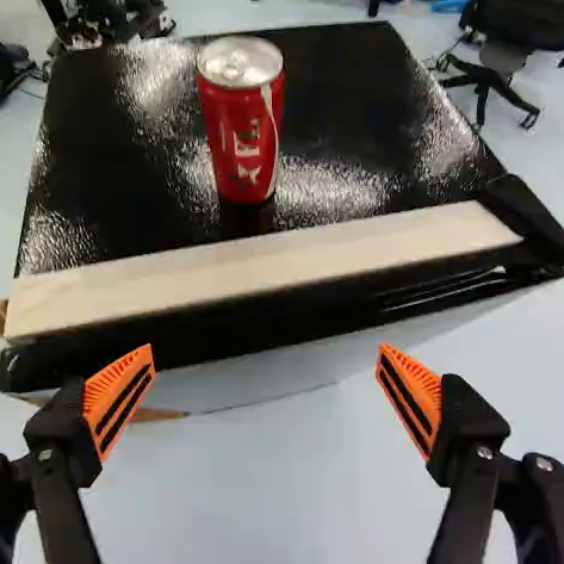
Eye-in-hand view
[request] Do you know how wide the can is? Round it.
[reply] 6 cm
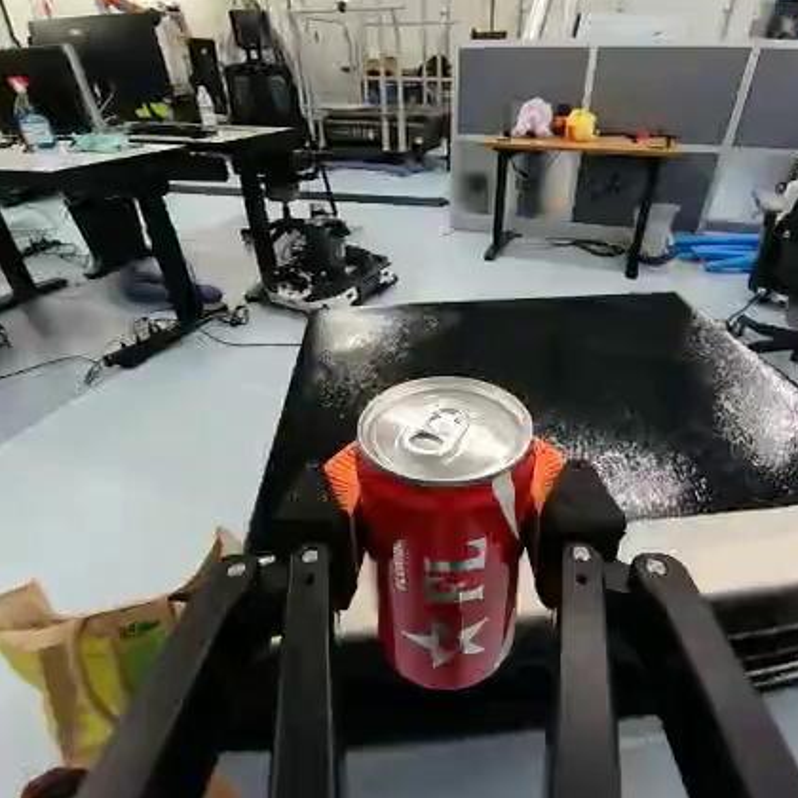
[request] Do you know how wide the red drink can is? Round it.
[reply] 5 cm
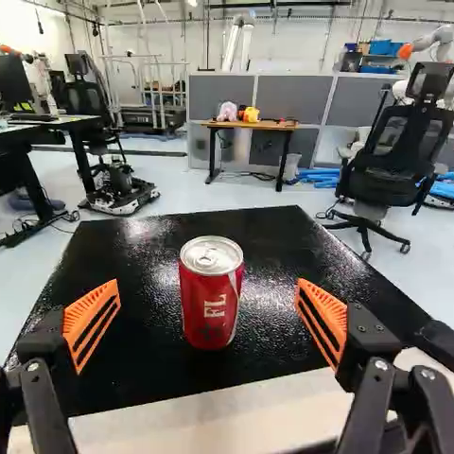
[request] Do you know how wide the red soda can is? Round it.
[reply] 5 cm
